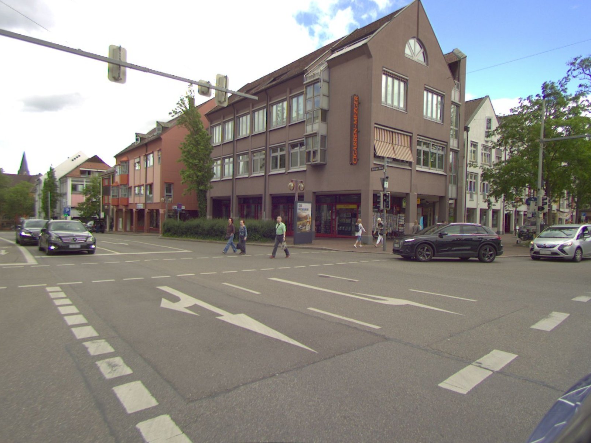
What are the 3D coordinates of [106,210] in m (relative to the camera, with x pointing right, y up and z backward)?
(-31.40, 1.73, -59.29)

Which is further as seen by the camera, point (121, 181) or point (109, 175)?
point (109, 175)

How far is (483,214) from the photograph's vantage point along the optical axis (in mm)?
49261

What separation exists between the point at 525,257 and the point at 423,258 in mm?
5999

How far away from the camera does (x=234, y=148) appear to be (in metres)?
34.4

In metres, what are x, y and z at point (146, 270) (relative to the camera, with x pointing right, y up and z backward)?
(-4.32, -1.35, -10.38)

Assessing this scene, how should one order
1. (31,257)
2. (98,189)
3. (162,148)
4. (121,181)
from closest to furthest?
(31,257), (162,148), (121,181), (98,189)

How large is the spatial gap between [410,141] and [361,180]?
202 inches

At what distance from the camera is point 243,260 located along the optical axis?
13808mm

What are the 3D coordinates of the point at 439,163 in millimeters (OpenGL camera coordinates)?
(10809, 4209, -28219)

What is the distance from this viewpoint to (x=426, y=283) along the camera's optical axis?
930 cm

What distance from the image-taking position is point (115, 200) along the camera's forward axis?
55004mm

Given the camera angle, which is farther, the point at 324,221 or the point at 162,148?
the point at 162,148

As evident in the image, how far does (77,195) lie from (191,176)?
5998 centimetres

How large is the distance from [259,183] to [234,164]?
4.59 m

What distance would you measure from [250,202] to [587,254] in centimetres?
2738

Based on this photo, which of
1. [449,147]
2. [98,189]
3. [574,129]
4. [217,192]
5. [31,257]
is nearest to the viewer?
[31,257]

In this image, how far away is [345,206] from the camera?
2744 centimetres

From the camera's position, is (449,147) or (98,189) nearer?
(449,147)

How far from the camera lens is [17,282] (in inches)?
305

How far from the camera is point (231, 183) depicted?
3507 cm

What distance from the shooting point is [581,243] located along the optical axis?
16.7m

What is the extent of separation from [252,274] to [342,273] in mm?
2693
